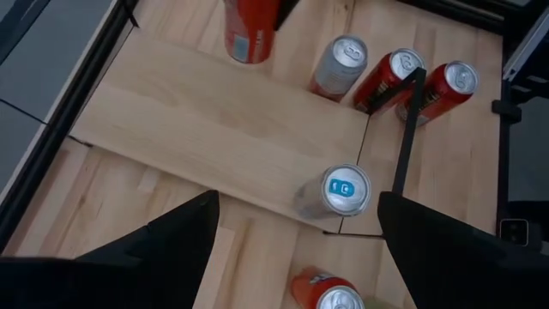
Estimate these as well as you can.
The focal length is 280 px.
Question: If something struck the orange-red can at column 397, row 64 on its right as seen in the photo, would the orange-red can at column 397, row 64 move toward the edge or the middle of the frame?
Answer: The middle

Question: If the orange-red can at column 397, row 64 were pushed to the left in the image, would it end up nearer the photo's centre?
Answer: Yes

